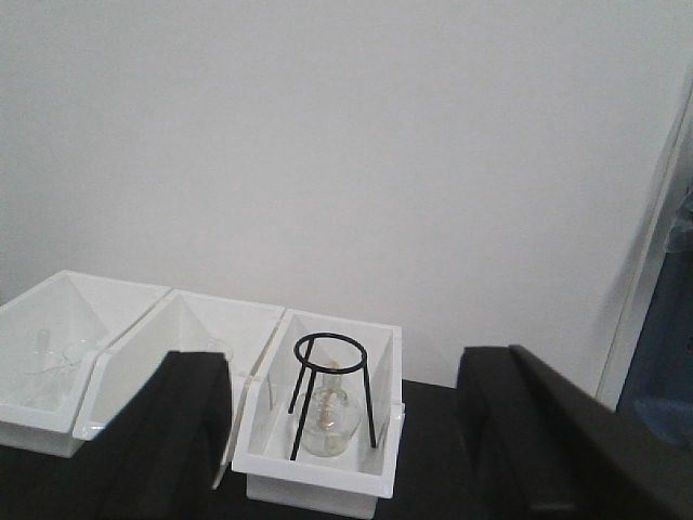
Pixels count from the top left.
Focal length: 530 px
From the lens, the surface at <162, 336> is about 68 centimeters away.
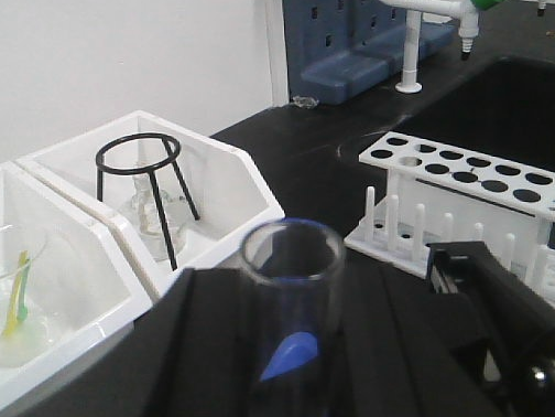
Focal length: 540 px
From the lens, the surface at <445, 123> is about 94 centimeters away.
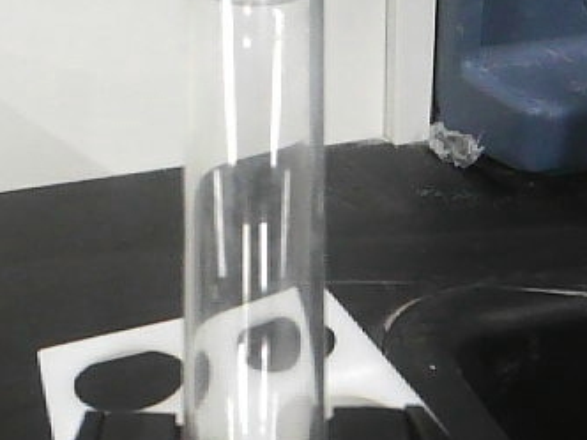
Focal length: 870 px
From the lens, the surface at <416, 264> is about 41 centimeters away.
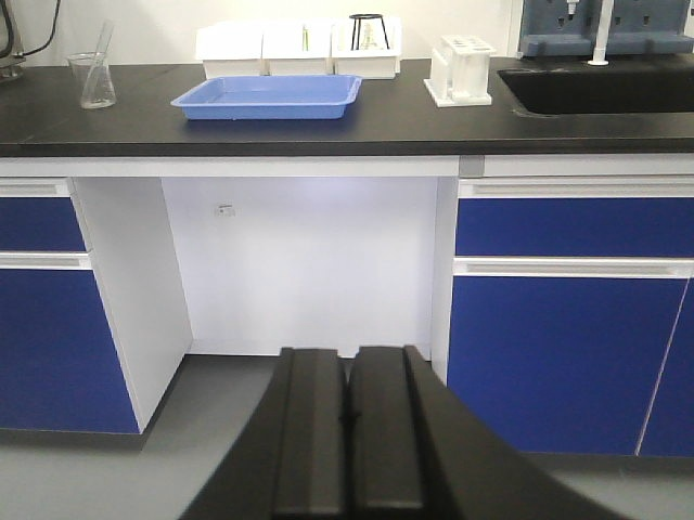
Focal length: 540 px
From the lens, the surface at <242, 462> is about 8 centimeters away.
